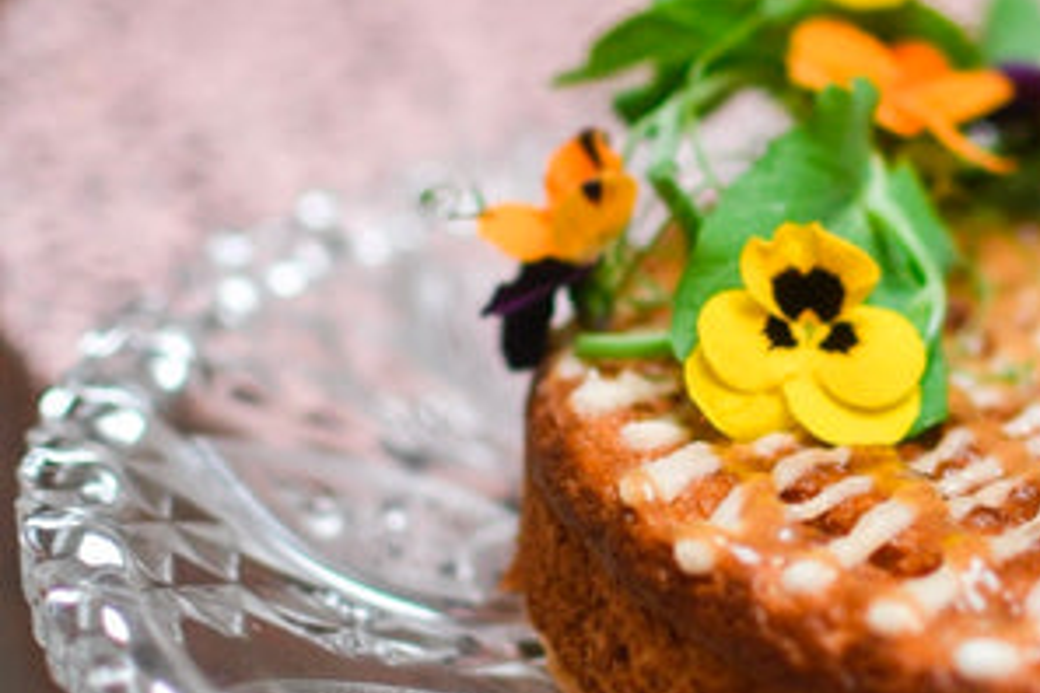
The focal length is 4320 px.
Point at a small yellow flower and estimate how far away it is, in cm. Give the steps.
Position in the image: (807, 344)
Endpoints: (712, 295), (919, 404)
Apparent size = √((919 − 712)² + (404 − 295)²) = 234 px
Real size ≈ 2.5 cm
Distance = focal length × real size ÷ apparent size = 4320 × 2.5 ÷ 234 = 46.2 cm
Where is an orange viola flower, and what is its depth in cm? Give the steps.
Position in the image: (901, 82)
Endpoints: (793, 36), (1006, 166)
Apparent size = √((1006 − 793)² + (166 − 36)²) = 250 px
Real size ≈ 2.9 cm
Distance = focal length × real size ÷ apparent size = 4320 × 2.9 ÷ 250 = 50.1 cm
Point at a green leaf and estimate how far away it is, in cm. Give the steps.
Position in the image: (786, 194)
Endpoints: (670, 320), (873, 110)
Apparent size = √((873 − 670)² + (320 − 110)²) = 292 px
Real size ≈ 3.3 cm
Distance = focal length × real size ÷ apparent size = 4320 × 3.3 ÷ 292 = 48.8 cm
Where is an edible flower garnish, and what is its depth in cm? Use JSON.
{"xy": [831, 148], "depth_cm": 48.5}
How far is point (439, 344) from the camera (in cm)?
54.2
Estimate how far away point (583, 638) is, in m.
0.47
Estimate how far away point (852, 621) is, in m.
0.44
